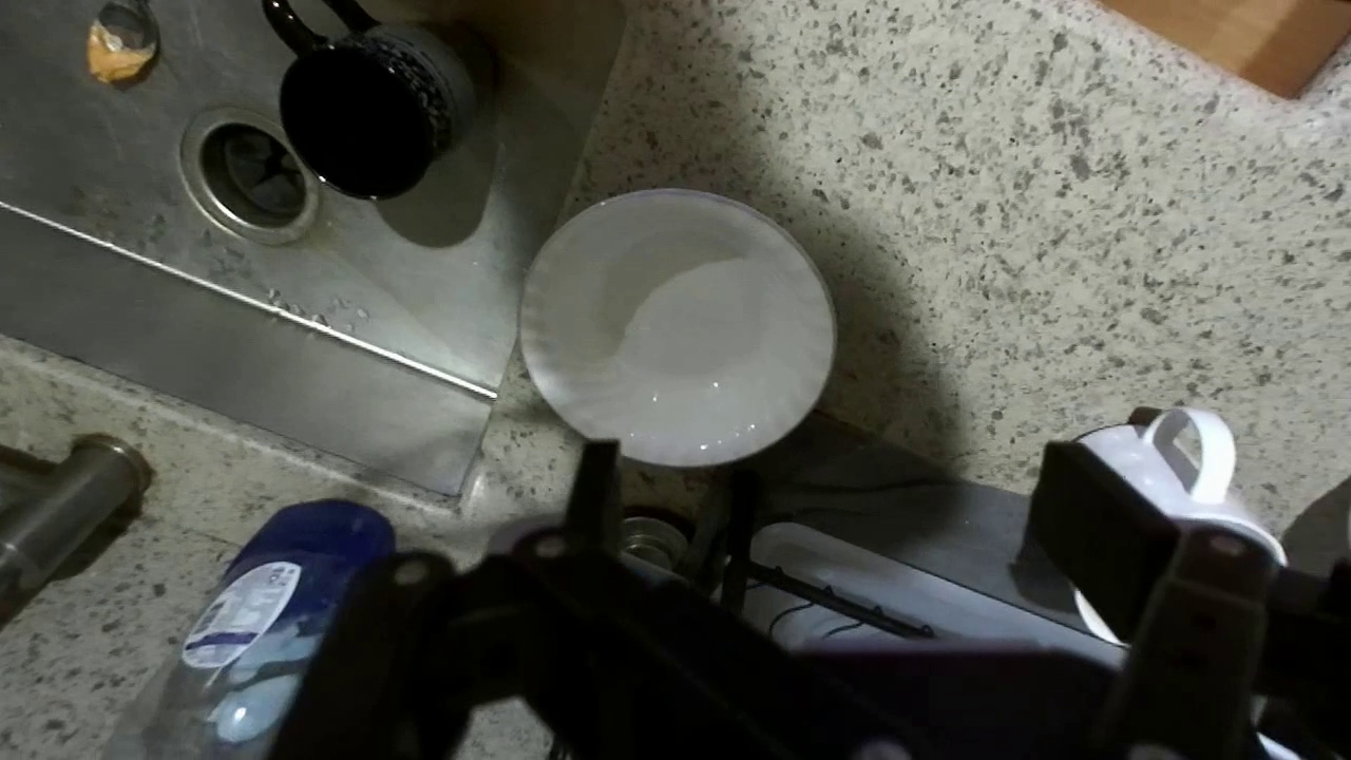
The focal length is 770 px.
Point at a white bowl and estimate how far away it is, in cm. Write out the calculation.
Pixel: (678, 318)
Endpoints: (520, 327), (834, 327)
Size in the image = 834 - 520 = 314 px
Physical size: about 17.8 cm
Depth = focal length * physical size / size in the image = 770 * 17.8 / 314 = 43.6 cm
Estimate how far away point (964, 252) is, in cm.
44.1
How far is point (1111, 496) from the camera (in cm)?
13.2
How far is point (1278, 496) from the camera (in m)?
0.509
